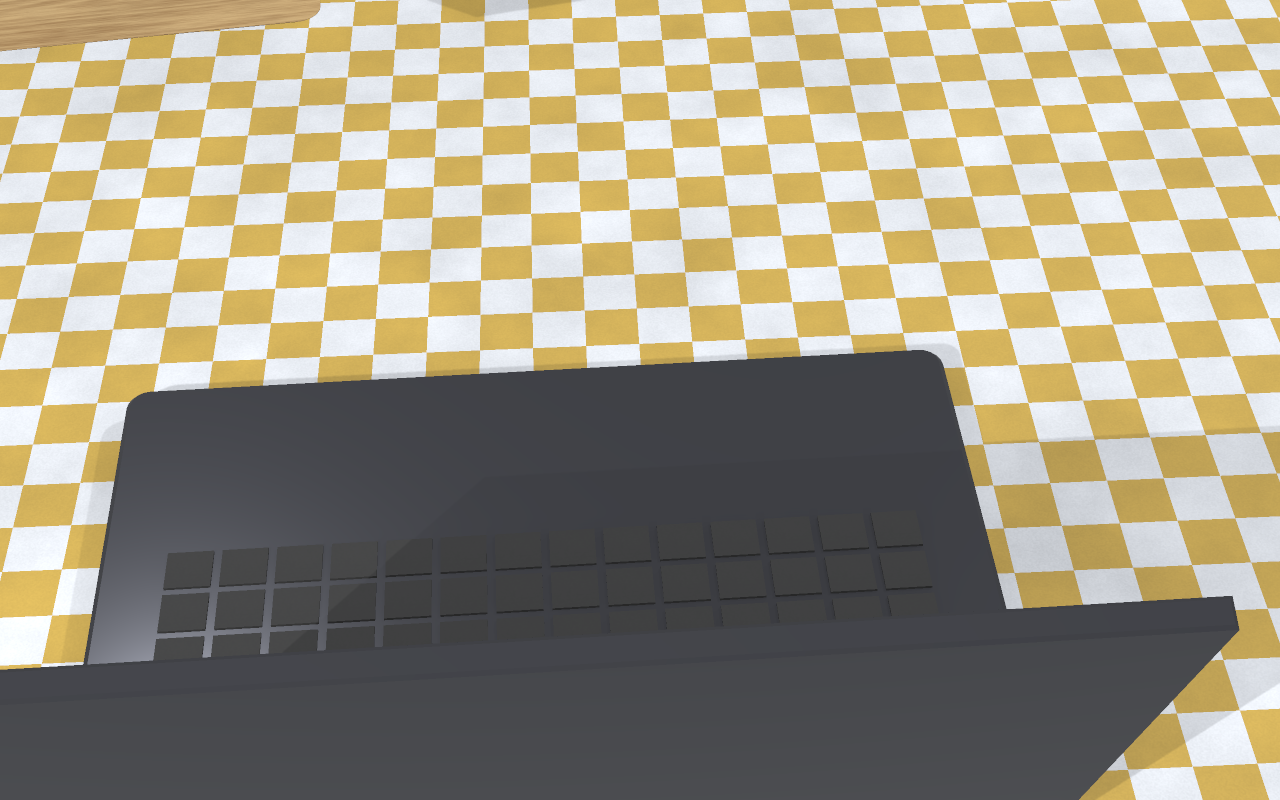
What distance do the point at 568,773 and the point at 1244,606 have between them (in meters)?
0.283

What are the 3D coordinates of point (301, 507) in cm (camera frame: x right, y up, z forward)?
(-12.1, -3.8, 69.7)

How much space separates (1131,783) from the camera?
2.049 ft

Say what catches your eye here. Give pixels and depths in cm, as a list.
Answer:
- laptop (579, 553): 67.9 cm

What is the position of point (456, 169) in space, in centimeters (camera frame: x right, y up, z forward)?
(-8.0, 10.1, 85.5)

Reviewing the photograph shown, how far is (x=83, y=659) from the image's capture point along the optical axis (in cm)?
66.5

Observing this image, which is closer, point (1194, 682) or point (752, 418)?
point (1194, 682)

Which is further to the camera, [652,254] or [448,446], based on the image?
[652,254]

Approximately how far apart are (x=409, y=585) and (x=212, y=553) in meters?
0.072

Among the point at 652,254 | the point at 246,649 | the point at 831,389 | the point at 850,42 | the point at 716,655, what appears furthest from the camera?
the point at 850,42

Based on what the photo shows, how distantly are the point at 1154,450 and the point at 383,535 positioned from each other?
0.287m

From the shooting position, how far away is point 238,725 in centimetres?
44.9

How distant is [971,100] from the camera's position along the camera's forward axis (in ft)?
2.913

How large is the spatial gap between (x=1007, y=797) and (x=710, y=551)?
151mm

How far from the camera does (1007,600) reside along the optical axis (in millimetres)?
679

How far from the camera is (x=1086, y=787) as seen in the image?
0.567 metres

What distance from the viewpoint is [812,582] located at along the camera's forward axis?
0.669 meters

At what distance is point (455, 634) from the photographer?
0.654m
